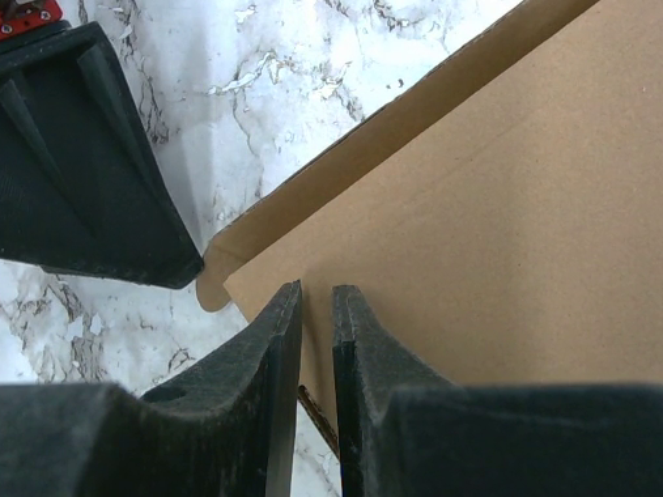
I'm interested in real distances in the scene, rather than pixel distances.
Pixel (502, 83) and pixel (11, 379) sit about 23.6 cm from each other.
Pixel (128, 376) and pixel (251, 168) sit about 10.1 cm from each other.
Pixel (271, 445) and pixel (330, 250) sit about 7.9 cm from each other.
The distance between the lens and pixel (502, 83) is 13.9 cm.
